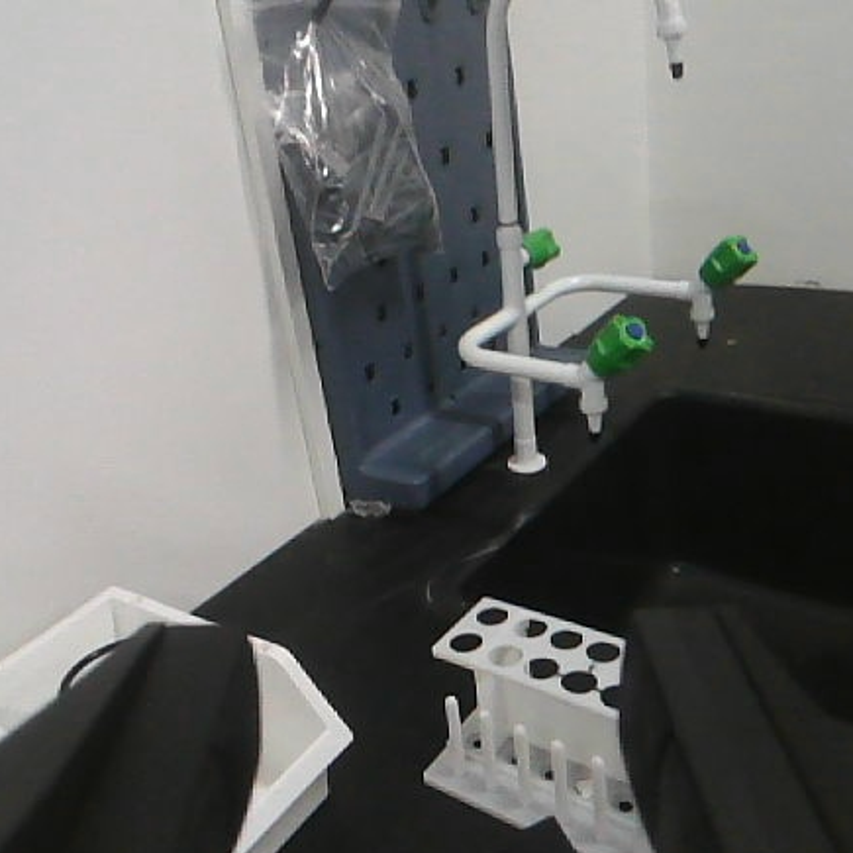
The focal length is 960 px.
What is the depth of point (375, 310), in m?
1.032
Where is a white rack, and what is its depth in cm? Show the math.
Location: (536, 710)
Edges: (518, 827), (609, 636)
Apparent span = sqrt((609 - 518)^2 + (827 - 636)^2) = 212 px
Real span: about 14.1 cm
Distance from the camera = focal length * real span / apparent span = 960 * 14.1 / 212 = 63.8 cm
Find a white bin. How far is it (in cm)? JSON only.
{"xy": [295, 736], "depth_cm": 68.6}
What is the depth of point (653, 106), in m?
1.555
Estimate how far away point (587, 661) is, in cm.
65.0
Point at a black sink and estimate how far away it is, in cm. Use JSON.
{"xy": [812, 512], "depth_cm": 115.4}
